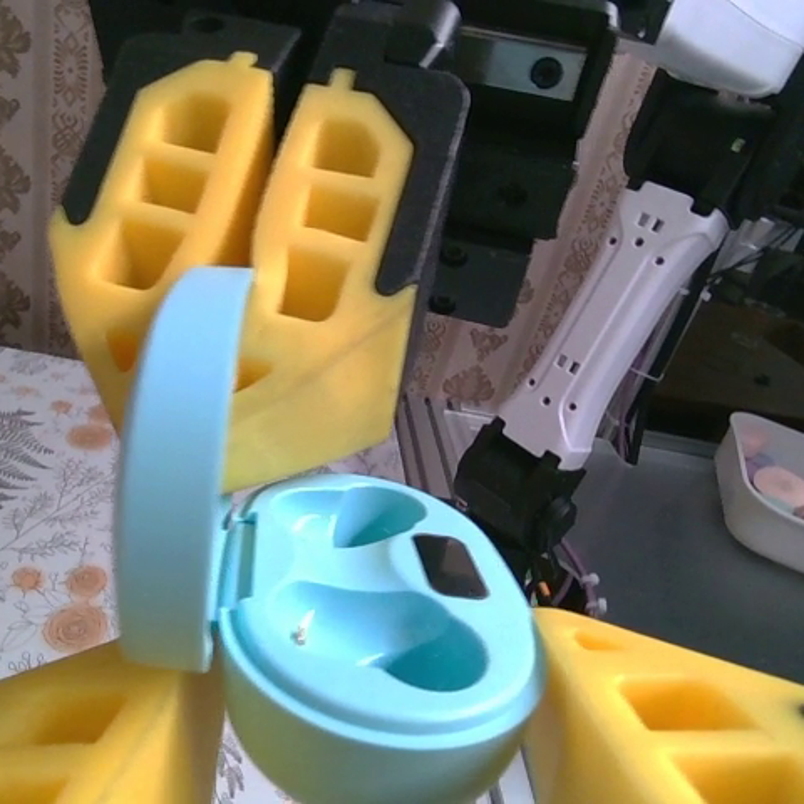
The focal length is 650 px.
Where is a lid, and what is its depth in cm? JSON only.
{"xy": [171, 506], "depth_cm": 6.2}
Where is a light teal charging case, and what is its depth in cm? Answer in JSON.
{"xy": [364, 615], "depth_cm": 8.0}
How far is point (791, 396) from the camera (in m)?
1.251
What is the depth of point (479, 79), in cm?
12.5
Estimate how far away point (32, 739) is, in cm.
6.2
